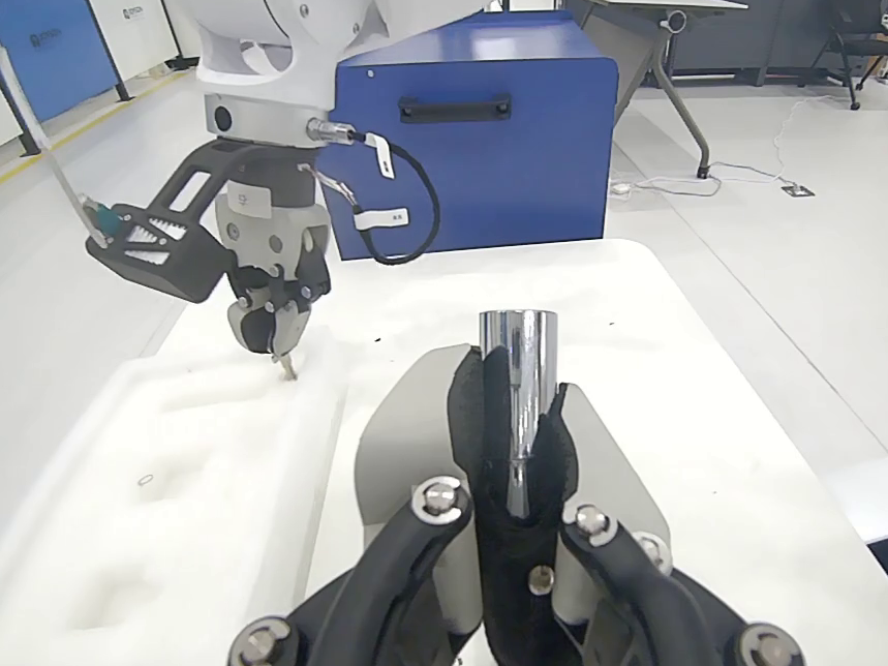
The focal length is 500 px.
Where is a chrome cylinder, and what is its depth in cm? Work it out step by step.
Location: (519, 358)
Edge pixels: (518, 310), (518, 518)
Span in pixels = 518 - 310 = 208 px
Actual span ≈ 4.9 cm
Depth = focal length * actual span / span in pixels = 500 * 4.9 / 208 = 11.8 cm
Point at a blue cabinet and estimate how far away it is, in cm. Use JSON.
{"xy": [494, 140], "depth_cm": 64.3}
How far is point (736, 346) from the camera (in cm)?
151.8
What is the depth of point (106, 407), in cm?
41.0
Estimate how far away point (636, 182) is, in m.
2.475
